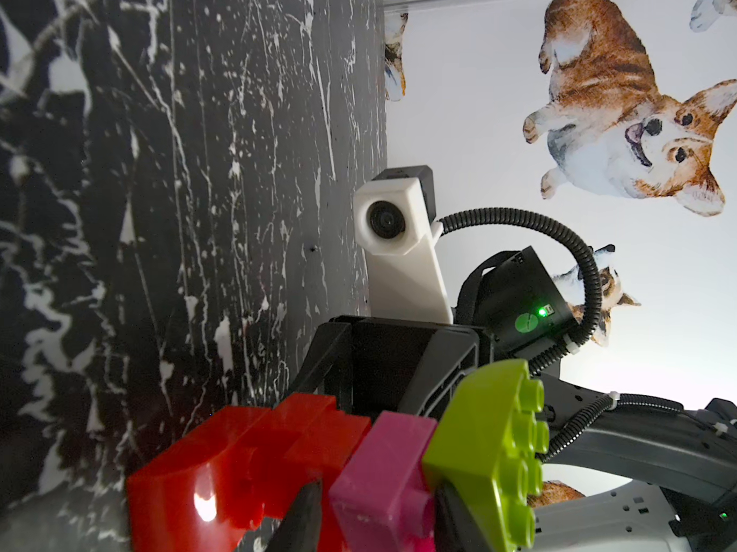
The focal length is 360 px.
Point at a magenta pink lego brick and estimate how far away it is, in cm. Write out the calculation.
Position in the image: (381, 500)
Endpoints: (332, 506), (433, 506)
Apparent size = 433 - 332 = 101 px
Real size ~ 2.4 cm
Distance = focal length * real size / apparent size = 360 * 2.4 / 101 = 8.6 cm
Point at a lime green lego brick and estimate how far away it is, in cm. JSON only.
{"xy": [488, 440], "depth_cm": 9.0}
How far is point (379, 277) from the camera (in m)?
0.187
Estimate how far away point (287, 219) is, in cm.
19.8
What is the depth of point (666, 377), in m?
0.681
